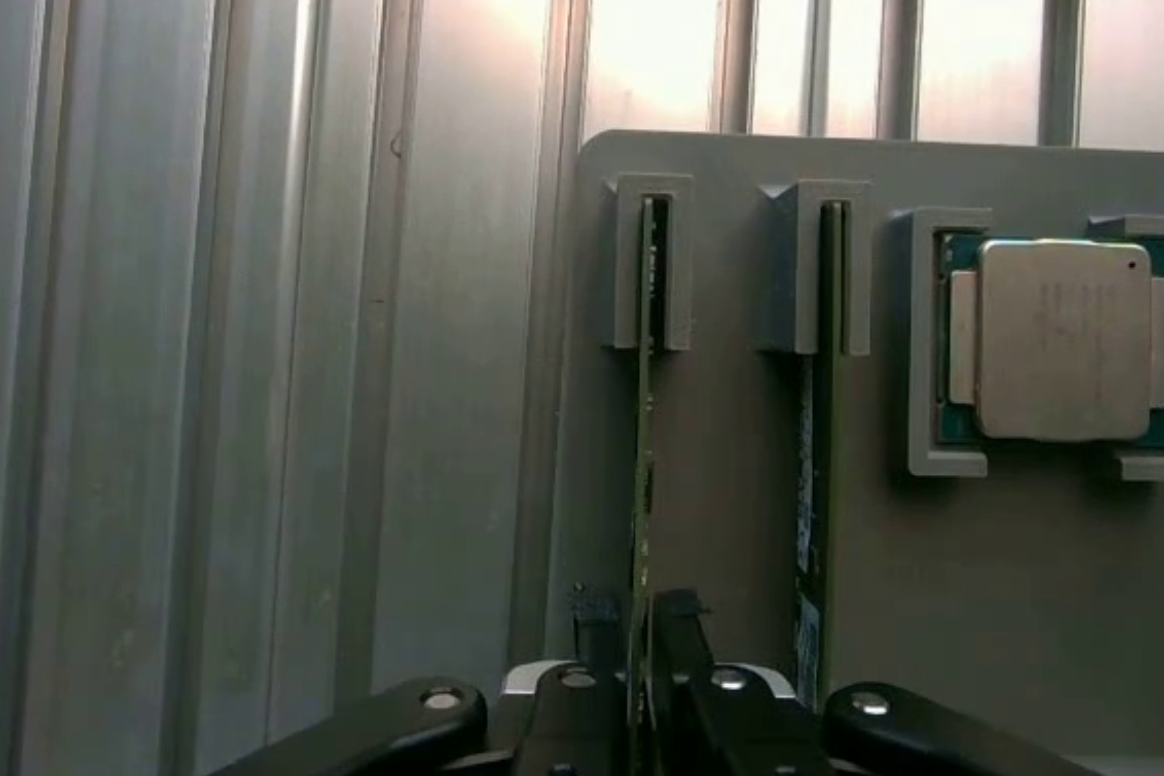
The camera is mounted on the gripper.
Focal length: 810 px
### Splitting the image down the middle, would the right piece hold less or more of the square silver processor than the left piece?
More

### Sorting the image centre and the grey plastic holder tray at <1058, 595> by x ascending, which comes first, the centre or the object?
The centre

